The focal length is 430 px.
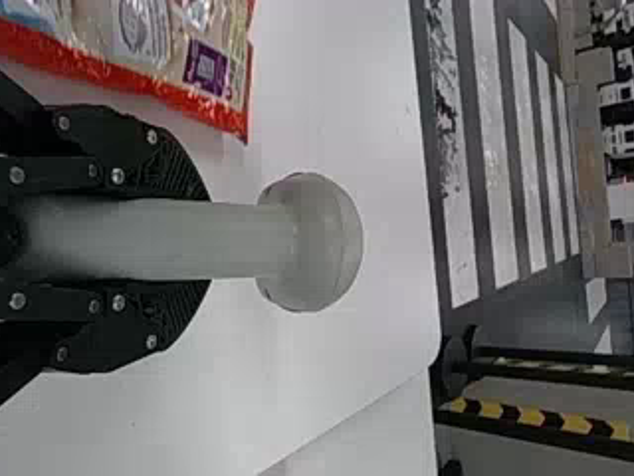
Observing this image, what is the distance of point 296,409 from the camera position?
35.7cm

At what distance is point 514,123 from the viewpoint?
11.604ft

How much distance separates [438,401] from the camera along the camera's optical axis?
7.051 feet

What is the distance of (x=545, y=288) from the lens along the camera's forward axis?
3.966m

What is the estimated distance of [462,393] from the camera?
230.6 centimetres

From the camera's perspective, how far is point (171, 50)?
243 millimetres

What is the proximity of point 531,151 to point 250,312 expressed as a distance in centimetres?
424.9

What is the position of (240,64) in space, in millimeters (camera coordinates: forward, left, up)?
(287, 50, 115)

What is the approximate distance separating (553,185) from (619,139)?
4228 millimetres

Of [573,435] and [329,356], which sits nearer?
[329,356]

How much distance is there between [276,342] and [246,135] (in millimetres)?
161

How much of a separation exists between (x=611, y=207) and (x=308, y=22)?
848.8cm

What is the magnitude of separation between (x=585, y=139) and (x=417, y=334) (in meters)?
6.785

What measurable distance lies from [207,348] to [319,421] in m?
0.140

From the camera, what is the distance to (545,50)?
4720mm

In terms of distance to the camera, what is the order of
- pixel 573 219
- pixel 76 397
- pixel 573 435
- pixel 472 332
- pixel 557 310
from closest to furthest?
1. pixel 76 397
2. pixel 573 435
3. pixel 472 332
4. pixel 557 310
5. pixel 573 219

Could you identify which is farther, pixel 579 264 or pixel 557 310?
pixel 579 264

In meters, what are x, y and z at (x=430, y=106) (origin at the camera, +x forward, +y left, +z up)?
(2.330, -0.627, 0.725)

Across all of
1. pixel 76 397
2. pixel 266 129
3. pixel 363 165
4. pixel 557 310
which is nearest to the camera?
pixel 76 397

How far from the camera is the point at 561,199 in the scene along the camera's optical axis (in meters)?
4.765

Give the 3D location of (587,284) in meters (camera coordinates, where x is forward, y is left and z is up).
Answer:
(5.664, -3.697, -0.638)

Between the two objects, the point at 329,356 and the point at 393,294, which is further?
the point at 393,294

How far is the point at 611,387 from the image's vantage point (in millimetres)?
1726
